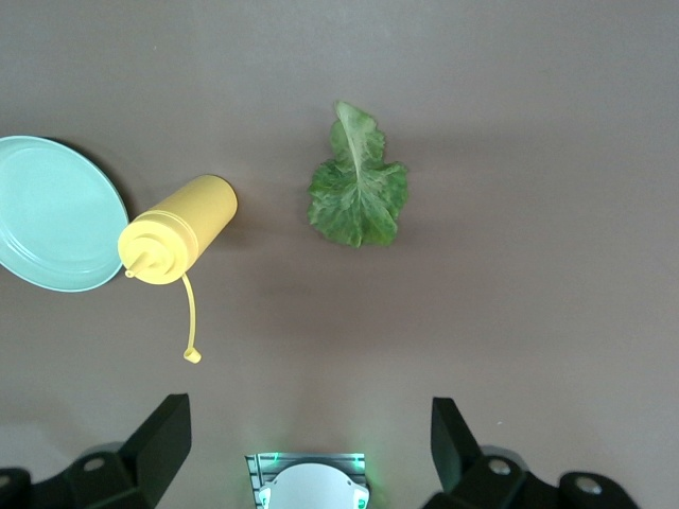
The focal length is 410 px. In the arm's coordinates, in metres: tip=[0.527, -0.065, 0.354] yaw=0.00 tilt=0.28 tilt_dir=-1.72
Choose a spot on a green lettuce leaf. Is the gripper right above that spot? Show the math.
Green lettuce leaf: pixel (359, 193)
Where the gripper would land: (341, 196)
Error right in the picture ~ 0.020 m
Error up in the picture ~ 0.003 m
Picture right, in the arm's axes = (cos(yaw), sin(yaw)) = (cos(0.00), sin(0.00)) = (1.000, 0.000)
Picture up, in the arm's axes = (-sin(yaw), cos(yaw)) = (0.000, 1.000)
Move = error right * picture right + error up * picture up = 0.020 * (1.000, 0.000) + 0.003 * (0.000, 1.000) = (0.020, 0.003) m
Target = tip + move = (0.527, -0.065) + (0.020, 0.003) = (0.547, -0.062) m
Length of the move = sqrt(0.020**2 + 0.003**2) = 0.02022 m
Lined up (within 0.02 m)? 0.02022 >= 0.02, so no
